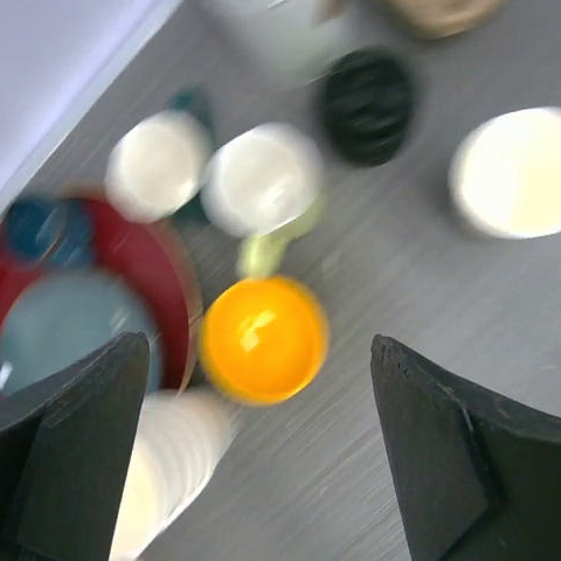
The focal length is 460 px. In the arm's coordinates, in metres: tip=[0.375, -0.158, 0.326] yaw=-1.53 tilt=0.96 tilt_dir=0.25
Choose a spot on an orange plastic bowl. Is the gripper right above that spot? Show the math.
Orange plastic bowl: at (265, 333)
Where the gripper would land: (351, 318)
Error right in the picture: about -0.080 m
Error up in the picture: about -0.015 m
Picture right, in the arm's axes = (cos(yaw), sin(yaw)) = (cos(-1.53), sin(-1.53)) = (0.041, -0.999)
Picture up, in the arm's axes = (-sin(yaw), cos(yaw)) = (0.999, 0.041)
Move = error right * picture right + error up * picture up = -0.080 * (0.041, -0.999) + (-0.015) * (0.999, 0.041) = (-0.018, 0.079) m
Goal = tip + move = (0.375, -0.158) + (-0.018, 0.079) = (0.357, -0.079) m
Length of the move = sqrt((-0.018)^2 + 0.079^2) = 0.081 m
Lined up (within 0.02 m)? 0.081 >= 0.02, so no
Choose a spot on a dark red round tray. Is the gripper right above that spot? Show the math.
Dark red round tray: at (146, 254)
Where the gripper would land: (351, 318)
Error right in the picture: about -0.219 m
Error up in the picture: about 0.068 m
Picture right, in the arm's axes = (cos(yaw), sin(yaw)) = (cos(-1.53), sin(-1.53)) = (0.041, -0.999)
Picture up, in the arm's axes = (-sin(yaw), cos(yaw)) = (0.999, 0.041)
Move = error right * picture right + error up * picture up = -0.219 * (0.041, -0.999) + 0.068 * (0.999, 0.041) = (0.059, 0.222) m
Goal = tip + move = (0.375, -0.158) + (0.059, 0.222) = (0.434, 0.064) m
Length of the move = sqrt(0.059^2 + 0.222^2) = 0.230 m
Lined up (within 0.02 m)? 0.230 >= 0.02, so no
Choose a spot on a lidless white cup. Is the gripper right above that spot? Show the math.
Lidless white cup: at (533, 172)
Where the gripper would land: (351, 318)
Error right in the picture: about 0.135 m
Error up in the picture: about 0.103 m
Picture right, in the arm's axes = (cos(yaw), sin(yaw)) = (cos(-1.53), sin(-1.53)) = (0.041, -0.999)
Picture up, in the arm's axes = (-sin(yaw), cos(yaw)) = (0.999, 0.041)
Move = error right * picture right + error up * picture up = 0.135 * (0.041, -0.999) + 0.103 * (0.999, 0.041) = (0.108, -0.131) m
Goal = tip + move = (0.375, -0.158) + (0.108, -0.131) = (0.483, -0.289) m
Length of the move = sqrt(0.108^2 + (-0.131)^2) = 0.170 m
Lined up (within 0.02 m)? 0.170 >= 0.02, so no
